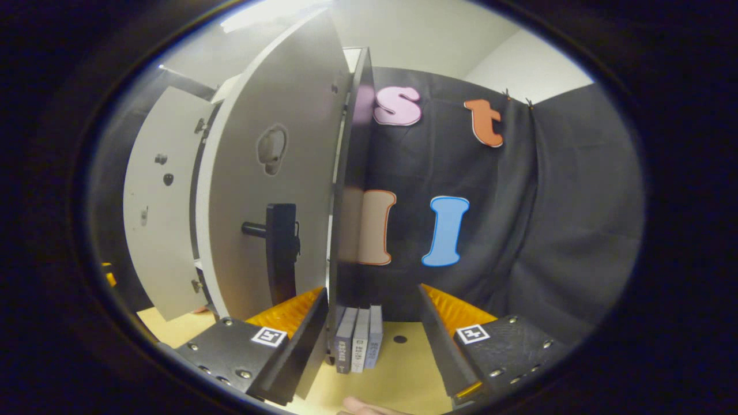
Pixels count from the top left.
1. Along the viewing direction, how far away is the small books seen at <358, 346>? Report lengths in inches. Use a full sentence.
The small books seen at <358, 346> lies at roughly 14 inches from the camera.
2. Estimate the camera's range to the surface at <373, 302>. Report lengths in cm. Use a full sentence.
The depth of the surface at <373, 302> is 72 centimeters.
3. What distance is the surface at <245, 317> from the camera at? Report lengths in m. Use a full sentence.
The z-distance from the camera to the surface at <245, 317> is 0.12 meters.
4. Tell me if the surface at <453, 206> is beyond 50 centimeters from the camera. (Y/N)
Y.
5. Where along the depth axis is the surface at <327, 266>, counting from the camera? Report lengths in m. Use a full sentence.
From where the picture was taken, the surface at <327, 266> is about 0.33 meters away.
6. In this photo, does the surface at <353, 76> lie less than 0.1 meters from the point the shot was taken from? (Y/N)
N.
